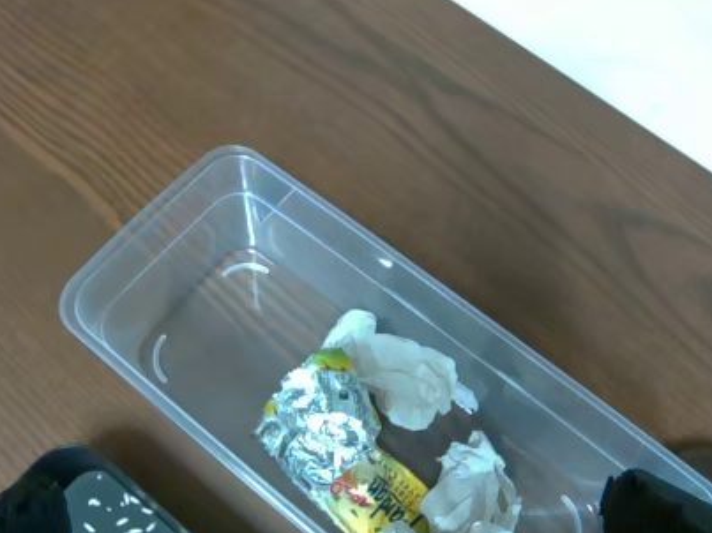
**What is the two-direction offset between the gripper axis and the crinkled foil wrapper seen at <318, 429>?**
Left: 7 millimeters, down: 130 millimeters

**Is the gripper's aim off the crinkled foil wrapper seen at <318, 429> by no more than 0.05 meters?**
No

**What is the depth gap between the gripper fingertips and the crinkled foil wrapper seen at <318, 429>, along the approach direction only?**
~181 millimeters

